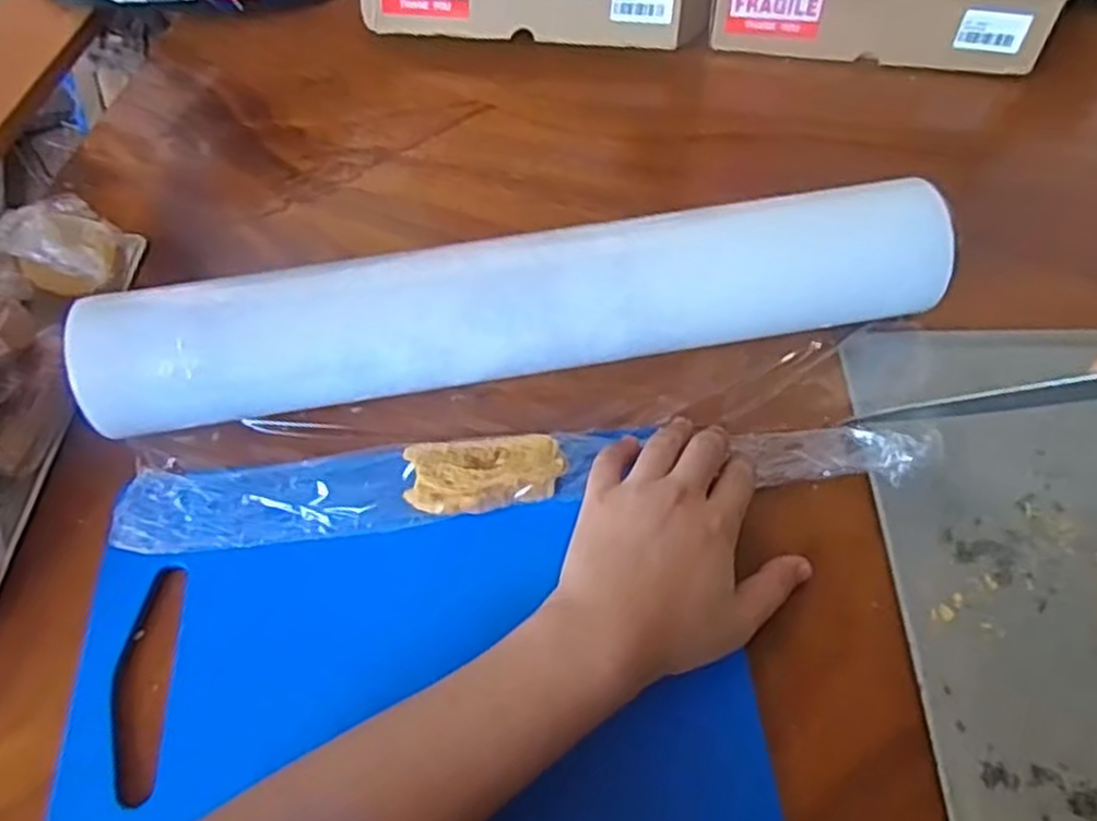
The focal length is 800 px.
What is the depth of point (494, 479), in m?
0.436
